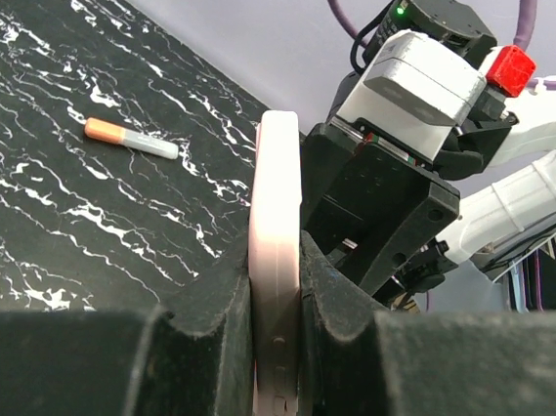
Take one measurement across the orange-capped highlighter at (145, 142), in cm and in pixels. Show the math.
Real size ≈ 11.8 cm
Opposite edges: (85, 125), (178, 152)
Apparent size = √((178 - 85)² + (152 - 125)²) = 97 px
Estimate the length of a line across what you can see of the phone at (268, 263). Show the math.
Real size ≈ 1.2 cm
Opposite edges: (248, 263), (298, 263)
Apparent size = 298 - 248 = 50 px
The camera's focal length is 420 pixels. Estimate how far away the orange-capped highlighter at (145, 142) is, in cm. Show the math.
Distance = focal length × real size / apparent size = 420 × 11.8 / 97 = 51.1 cm
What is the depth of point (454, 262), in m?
0.532
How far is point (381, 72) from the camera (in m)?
0.186
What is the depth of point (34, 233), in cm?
41.3
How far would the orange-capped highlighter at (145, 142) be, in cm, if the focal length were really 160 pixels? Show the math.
Distance = focal length × real size / apparent size = 160 × 11.8 / 97 = 19.5 cm
